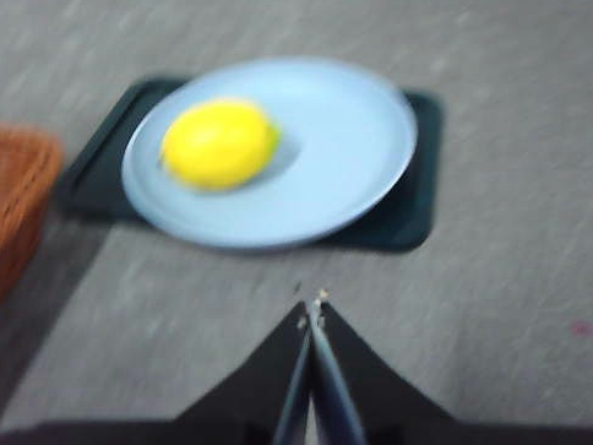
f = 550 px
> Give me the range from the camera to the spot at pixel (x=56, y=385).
31.0 cm
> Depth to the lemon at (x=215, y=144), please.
34.9 cm
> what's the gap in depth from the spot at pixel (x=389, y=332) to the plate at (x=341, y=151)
9.0 cm
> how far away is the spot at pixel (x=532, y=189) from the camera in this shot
37.0 cm
